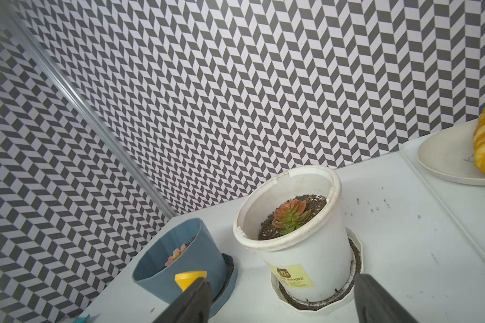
**Question:** How far forward, along the gripper's axis, is the white pot at x=306, y=260 from the tips of the jaws, in centimetres? Roughly is fine. Don't use digits.
**Answer:** Ten centimetres

**Question:** Suppose you drive the end effector forward by 10 centimetres. Would you still come up short of the red-green succulent at x=292, y=216?
**Answer:** Yes

**Question:** Quick one: lateral offset from the jaws to the red-green succulent at x=292, y=216, in centimetres? Roughly is fine. Don't use digits.
**Answer:** Three centimetres right

**Question:** Side of the white pot at x=306, y=260 with respect to the end effector: left or right?
**Answer:** Right

